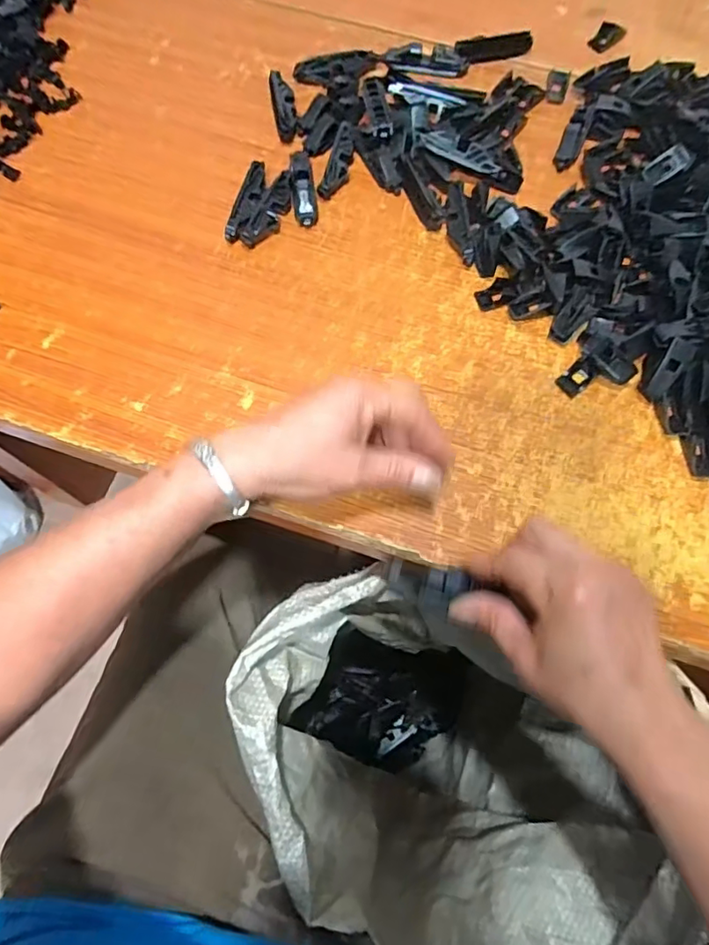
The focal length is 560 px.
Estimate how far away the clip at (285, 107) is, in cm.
49.5
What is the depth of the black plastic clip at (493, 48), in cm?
53.0
